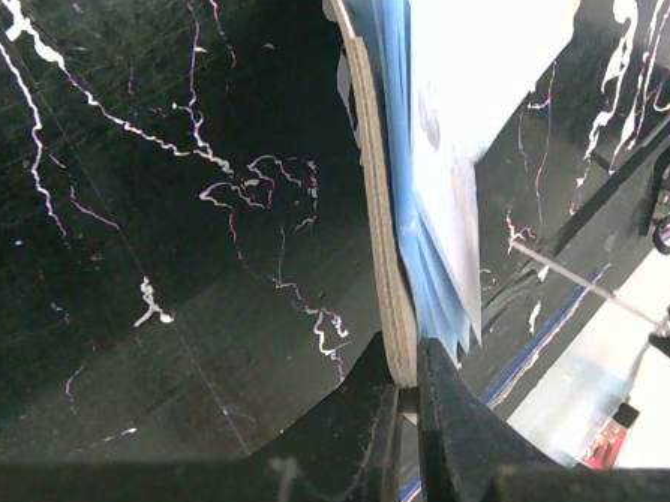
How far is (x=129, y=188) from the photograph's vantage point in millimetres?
131

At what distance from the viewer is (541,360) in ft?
1.330

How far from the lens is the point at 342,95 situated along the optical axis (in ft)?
0.528

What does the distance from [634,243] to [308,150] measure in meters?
0.364

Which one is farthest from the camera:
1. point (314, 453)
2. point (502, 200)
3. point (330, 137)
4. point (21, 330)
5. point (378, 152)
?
point (502, 200)

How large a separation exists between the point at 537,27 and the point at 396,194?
119 mm

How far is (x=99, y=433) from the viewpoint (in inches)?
6.20

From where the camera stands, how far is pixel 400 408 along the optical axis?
0.114m

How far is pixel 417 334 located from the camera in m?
0.123

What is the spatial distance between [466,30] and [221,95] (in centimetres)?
7.3

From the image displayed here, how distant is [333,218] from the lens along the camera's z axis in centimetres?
18.2

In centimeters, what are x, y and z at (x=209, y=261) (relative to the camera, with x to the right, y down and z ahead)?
(-2.9, 0.2, 15.6)

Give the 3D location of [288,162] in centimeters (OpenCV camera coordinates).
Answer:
(-1.1, -2.1, 15.9)

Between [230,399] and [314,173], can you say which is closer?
[314,173]

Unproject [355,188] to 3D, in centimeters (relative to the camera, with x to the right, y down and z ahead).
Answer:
(0.6, -1.8, 18.4)

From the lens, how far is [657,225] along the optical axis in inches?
18.15

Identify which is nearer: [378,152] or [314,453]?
[314,453]

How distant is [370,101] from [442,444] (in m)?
0.058

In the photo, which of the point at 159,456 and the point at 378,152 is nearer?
the point at 378,152

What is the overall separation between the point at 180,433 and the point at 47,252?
0.073 meters

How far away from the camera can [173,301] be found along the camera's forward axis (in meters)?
0.154

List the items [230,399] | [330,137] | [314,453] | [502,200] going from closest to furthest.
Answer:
[314,453], [330,137], [230,399], [502,200]

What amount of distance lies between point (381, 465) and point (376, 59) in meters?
0.069
